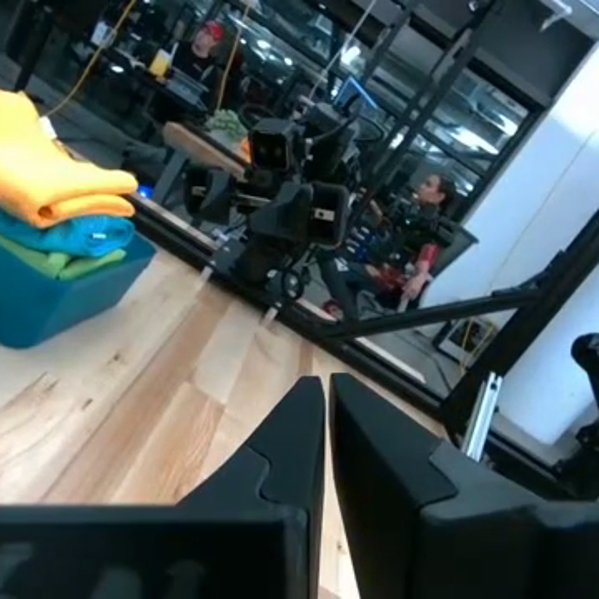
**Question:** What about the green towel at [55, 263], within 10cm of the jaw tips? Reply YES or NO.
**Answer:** NO

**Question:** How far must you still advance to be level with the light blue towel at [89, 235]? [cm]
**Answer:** Roughly 32.5cm

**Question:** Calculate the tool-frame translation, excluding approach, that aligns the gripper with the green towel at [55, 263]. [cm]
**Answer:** Left 17.3cm, down 5.2cm

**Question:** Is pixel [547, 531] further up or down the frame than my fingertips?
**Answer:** Down

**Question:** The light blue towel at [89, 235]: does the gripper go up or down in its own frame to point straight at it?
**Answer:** Down

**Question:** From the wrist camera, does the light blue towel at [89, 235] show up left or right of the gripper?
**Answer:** Left

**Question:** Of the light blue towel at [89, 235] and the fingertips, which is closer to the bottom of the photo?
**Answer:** The fingertips

